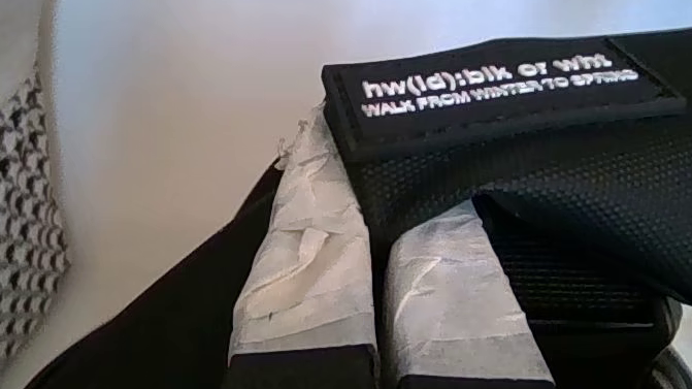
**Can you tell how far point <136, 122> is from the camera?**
54.9 cm

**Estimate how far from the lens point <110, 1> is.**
49.8 cm

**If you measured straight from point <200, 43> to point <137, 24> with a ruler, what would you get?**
5.1 cm

